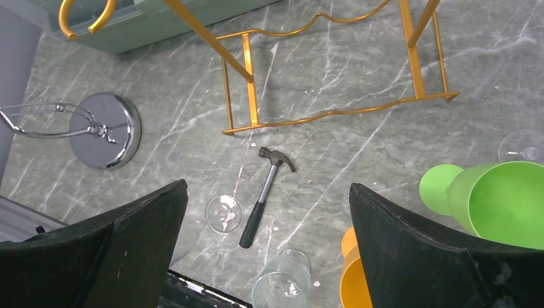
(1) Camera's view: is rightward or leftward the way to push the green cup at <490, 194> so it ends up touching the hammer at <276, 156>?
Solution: leftward
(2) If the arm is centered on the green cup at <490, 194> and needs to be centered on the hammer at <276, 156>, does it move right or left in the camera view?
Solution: left
